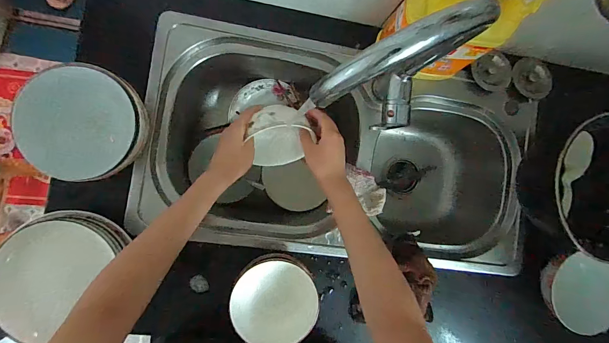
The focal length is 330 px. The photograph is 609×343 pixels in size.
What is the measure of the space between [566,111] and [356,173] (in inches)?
25.78

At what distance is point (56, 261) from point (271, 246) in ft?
1.064

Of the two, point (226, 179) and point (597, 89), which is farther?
point (597, 89)

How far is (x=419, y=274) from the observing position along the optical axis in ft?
1.830

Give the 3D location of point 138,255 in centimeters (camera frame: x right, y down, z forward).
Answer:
(-19.0, 9.6, 38.6)

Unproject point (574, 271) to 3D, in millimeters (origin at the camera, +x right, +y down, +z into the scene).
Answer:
(514, 188, 625)

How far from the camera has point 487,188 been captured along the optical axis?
2.271 ft

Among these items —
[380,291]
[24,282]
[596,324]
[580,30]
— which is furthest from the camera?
[580,30]

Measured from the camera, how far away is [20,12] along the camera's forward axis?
122.6 cm

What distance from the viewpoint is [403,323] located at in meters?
0.389

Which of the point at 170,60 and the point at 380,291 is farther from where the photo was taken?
the point at 170,60

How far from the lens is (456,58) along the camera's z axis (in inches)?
19.42

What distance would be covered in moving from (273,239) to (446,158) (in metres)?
0.449

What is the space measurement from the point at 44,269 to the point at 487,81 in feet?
2.655

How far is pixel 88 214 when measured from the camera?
1.674ft

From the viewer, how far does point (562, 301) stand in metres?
0.640

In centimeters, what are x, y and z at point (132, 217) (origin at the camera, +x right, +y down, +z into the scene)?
(-27.8, 7.3, 54.4)

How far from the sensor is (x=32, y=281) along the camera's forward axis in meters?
0.493

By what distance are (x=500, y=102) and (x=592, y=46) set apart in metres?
0.368

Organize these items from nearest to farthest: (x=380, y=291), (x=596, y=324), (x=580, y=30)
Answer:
(x=380, y=291), (x=596, y=324), (x=580, y=30)

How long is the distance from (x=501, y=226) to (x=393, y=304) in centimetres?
37.4

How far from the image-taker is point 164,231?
41.3 cm

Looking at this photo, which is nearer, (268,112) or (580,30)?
(268,112)
